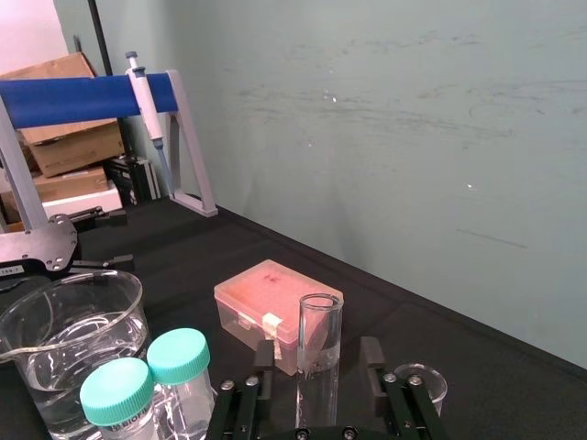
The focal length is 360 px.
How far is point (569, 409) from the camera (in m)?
0.297
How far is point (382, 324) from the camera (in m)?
0.406
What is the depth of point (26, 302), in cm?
26.8
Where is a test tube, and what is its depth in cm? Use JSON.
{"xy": [321, 309], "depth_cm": 14.5}
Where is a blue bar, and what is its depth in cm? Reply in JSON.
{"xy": [38, 103], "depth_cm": 53.4}
